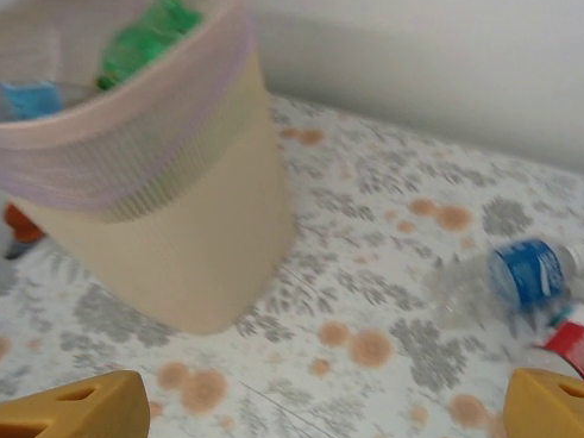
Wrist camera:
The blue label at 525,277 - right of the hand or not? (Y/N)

Y

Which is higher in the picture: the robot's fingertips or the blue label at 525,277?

the blue label at 525,277

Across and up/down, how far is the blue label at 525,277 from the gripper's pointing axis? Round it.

right by 18 centimeters and down by 16 centimeters

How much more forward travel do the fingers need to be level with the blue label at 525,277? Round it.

29 centimeters

